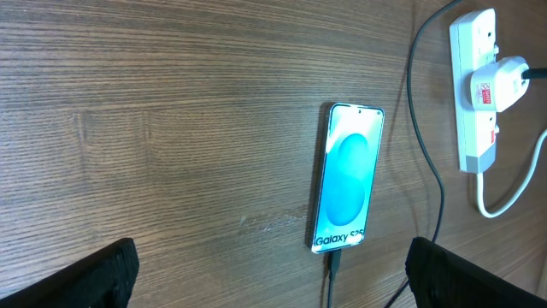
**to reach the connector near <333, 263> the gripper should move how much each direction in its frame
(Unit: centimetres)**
6.3 cm right, 15.8 cm down, 14.1 cm forward.

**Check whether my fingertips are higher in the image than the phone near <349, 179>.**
No.

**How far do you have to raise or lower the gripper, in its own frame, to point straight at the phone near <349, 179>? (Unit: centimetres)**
6.9 cm down.

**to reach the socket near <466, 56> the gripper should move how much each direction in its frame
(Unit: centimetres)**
22.1 cm right, 3.5 cm up, 26.4 cm forward.

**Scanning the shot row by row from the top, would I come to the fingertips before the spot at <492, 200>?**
No.

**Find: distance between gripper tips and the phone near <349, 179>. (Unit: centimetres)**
19.3 cm.

